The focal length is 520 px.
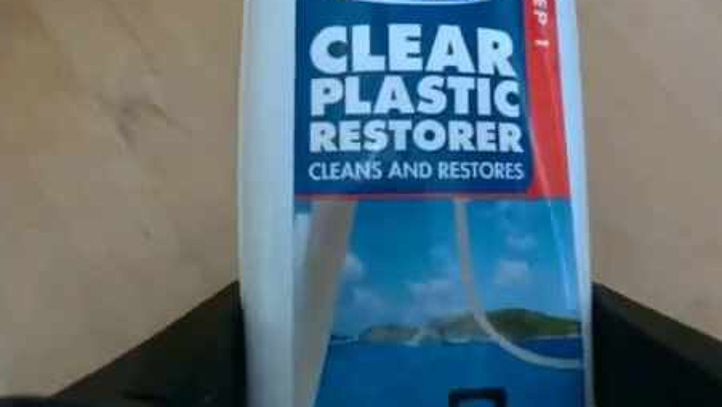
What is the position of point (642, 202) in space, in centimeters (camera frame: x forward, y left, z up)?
(11.1, -6.1, 0.0)

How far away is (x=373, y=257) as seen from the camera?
0.08m

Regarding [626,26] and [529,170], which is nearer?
[529,170]

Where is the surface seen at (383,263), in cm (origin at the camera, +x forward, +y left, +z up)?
(7.8, -0.3, -0.9)

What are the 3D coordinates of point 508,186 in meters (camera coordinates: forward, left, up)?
(0.081, -0.023, 0.003)

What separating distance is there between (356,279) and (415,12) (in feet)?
0.14

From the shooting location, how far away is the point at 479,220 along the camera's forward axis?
0.08m

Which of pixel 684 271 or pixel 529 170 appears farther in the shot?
pixel 684 271

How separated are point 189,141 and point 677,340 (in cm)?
9.2

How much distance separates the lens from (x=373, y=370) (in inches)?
3.00

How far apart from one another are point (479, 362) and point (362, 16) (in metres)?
0.06

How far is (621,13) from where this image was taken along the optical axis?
0.368 ft

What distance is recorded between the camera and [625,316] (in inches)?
3.40

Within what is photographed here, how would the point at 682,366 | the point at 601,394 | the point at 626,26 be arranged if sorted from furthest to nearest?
the point at 626,26
the point at 601,394
the point at 682,366

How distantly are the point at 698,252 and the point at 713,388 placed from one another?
0.06 metres

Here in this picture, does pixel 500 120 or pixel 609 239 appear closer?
pixel 500 120

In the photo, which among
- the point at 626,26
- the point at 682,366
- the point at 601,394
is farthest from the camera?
the point at 626,26

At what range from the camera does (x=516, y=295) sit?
8.0 cm

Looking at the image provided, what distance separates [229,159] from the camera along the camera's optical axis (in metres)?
0.11

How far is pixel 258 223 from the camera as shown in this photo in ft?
0.27

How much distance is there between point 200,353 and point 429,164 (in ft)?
0.14

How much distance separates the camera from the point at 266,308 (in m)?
0.08

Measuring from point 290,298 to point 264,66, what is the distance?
3.8 cm
